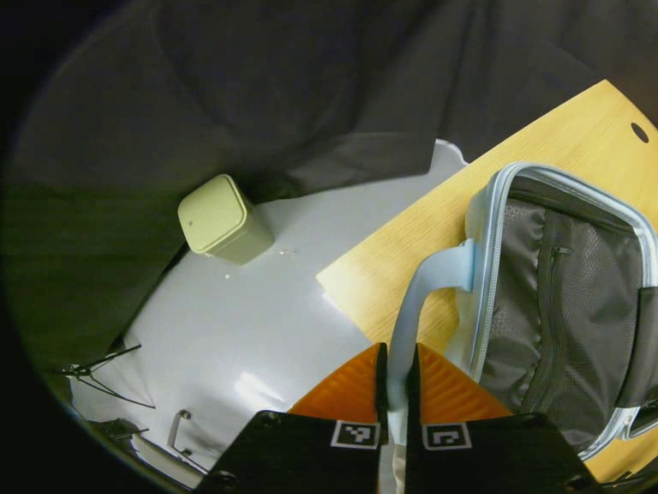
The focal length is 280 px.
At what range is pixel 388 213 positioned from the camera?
1.037 m

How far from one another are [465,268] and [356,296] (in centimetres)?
10.3

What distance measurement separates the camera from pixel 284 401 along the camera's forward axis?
3.025 ft

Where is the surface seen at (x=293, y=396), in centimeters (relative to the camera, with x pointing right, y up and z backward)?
(-17.9, -64.9, -92.3)

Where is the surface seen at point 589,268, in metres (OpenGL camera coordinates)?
(0.238, -0.027, -0.168)

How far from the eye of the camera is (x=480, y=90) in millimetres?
664

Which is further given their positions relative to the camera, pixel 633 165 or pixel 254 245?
pixel 254 245

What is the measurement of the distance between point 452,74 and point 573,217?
0.771 meters

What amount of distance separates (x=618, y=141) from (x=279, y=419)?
1.912ft

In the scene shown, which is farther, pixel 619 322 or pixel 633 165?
pixel 633 165

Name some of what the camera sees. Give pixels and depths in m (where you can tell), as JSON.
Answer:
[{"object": "handle", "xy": [421, 291]}, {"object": "suitcase", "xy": [584, 302], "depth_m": 0.163}]

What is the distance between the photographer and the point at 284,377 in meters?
0.948

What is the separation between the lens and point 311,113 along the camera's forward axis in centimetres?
66.0

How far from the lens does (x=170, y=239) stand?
91.1 centimetres

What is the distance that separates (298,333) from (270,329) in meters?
0.114

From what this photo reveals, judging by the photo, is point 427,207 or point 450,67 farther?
point 450,67

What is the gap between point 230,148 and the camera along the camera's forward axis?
65.1 centimetres

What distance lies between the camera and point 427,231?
0.795 ft
